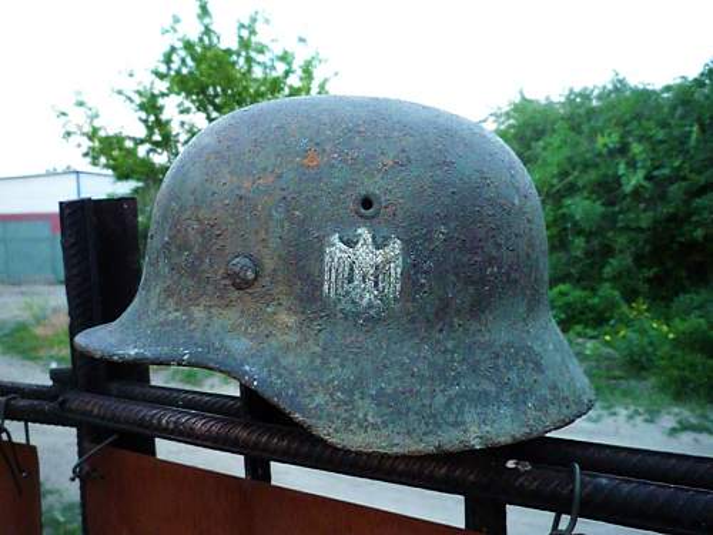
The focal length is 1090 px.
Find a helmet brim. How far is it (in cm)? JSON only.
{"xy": [378, 380], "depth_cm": 54.7}
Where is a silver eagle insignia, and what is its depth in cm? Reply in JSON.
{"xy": [362, 273], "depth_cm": 55.1}
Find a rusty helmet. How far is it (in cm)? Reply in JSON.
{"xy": [357, 276], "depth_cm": 55.3}
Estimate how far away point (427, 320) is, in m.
0.557
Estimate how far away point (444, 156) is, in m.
0.567
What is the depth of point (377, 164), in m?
0.559
